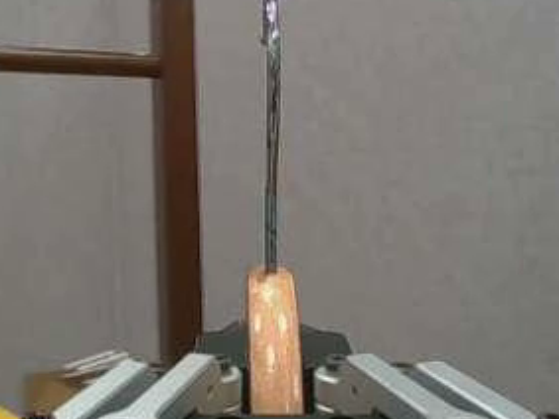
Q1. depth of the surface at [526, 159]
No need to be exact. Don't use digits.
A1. one hundred thirty-three centimetres

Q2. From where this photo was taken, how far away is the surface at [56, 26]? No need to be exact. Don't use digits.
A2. two hundred twenty-five centimetres

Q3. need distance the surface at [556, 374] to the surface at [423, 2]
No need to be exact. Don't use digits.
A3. seventy-one centimetres

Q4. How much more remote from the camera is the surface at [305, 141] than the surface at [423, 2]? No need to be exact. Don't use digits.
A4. twenty-four centimetres

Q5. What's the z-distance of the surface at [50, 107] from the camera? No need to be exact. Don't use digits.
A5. two hundred twenty-four centimetres

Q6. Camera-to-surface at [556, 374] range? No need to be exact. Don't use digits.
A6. one hundred twenty-nine centimetres

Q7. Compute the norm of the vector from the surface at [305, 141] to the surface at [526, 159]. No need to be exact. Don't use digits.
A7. fifty-three centimetres

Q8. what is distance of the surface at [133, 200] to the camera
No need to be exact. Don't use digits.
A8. two hundred thirty-three centimetres

